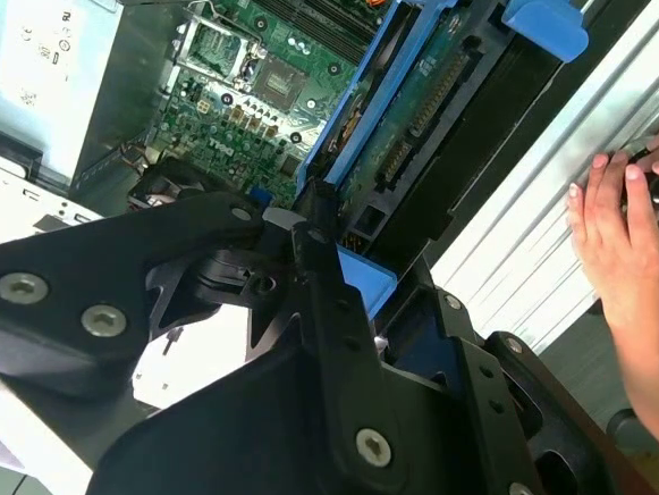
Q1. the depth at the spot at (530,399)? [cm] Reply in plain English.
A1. Seen from the camera, the spot at (530,399) lies at a depth of 10.5 centimetres.

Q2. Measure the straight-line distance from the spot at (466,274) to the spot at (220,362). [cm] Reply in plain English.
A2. The estimated distance from the spot at (220,362) to the spot at (466,274) is 35.3 centimetres.

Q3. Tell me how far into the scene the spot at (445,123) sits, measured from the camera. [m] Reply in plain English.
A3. The spot at (445,123) is at a depth of 0.116 metres.

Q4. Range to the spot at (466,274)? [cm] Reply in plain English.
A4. Relative to the camera, the spot at (466,274) sits at a depth of 54.0 centimetres.

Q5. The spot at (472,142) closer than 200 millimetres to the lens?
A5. yes

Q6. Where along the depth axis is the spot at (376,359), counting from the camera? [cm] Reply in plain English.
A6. The spot at (376,359) sits 8.0 centimetres from the camera.

